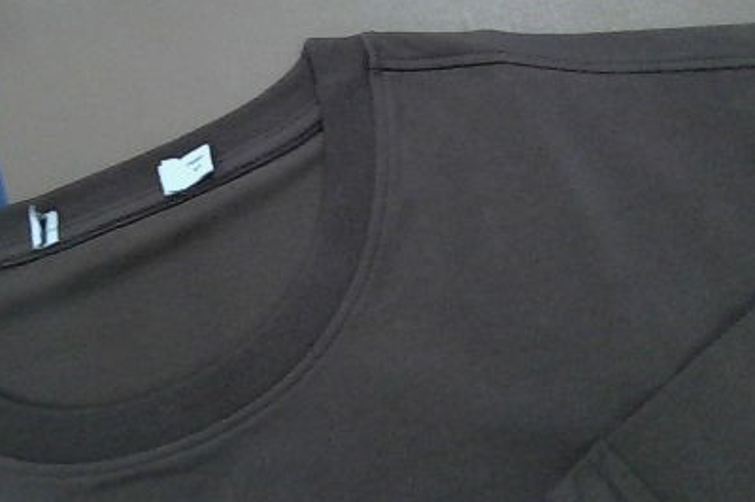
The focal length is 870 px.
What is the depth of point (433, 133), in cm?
27.5
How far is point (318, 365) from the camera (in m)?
0.26
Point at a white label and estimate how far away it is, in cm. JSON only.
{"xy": [184, 172], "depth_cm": 29.3}
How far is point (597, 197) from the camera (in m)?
0.25
